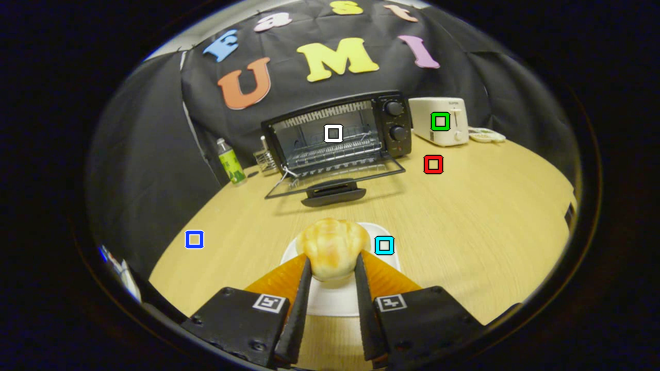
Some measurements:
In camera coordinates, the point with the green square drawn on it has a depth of 346 mm.
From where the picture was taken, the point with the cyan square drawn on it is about 187 mm away.
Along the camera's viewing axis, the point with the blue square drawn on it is 313 mm out.
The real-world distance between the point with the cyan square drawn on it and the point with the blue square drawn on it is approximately 455 mm.
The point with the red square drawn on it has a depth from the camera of 327 mm.
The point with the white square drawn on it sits 574 mm from the camera.
